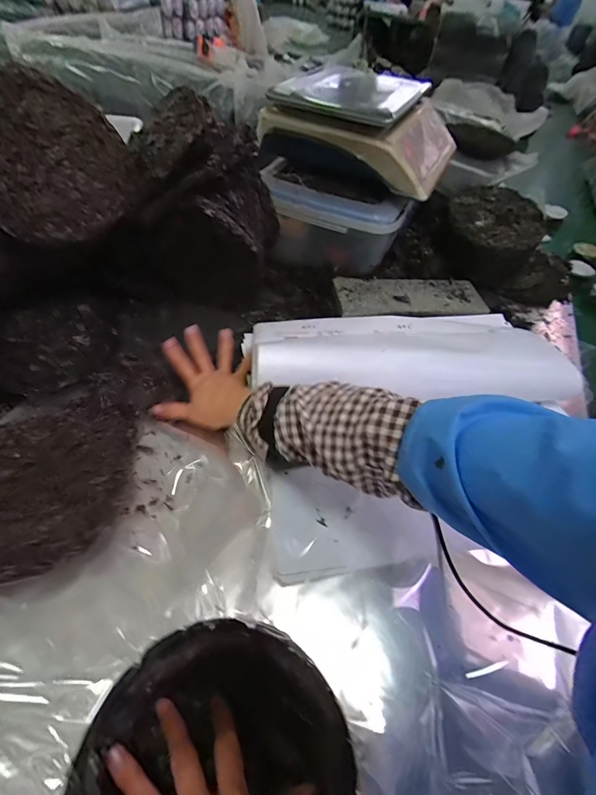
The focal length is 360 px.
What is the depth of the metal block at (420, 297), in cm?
71.1
